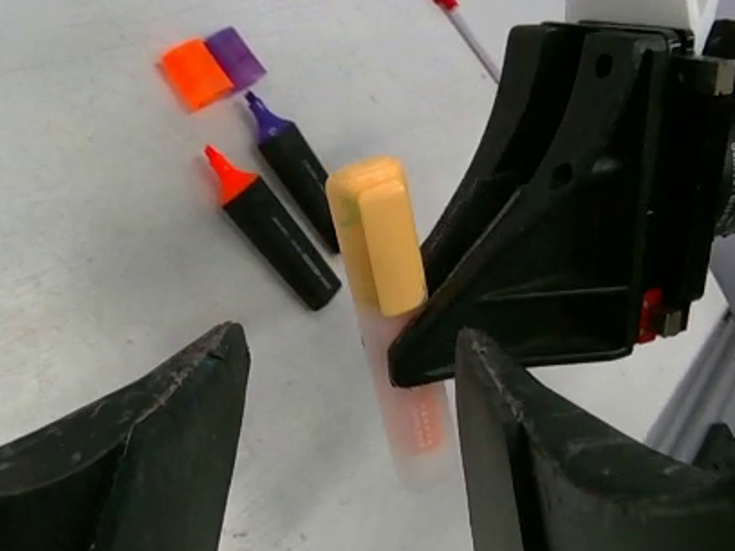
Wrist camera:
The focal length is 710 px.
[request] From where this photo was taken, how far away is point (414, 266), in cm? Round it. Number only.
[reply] 21
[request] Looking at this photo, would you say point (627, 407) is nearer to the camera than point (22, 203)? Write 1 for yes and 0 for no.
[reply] 0
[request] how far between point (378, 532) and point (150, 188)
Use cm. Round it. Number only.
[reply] 20
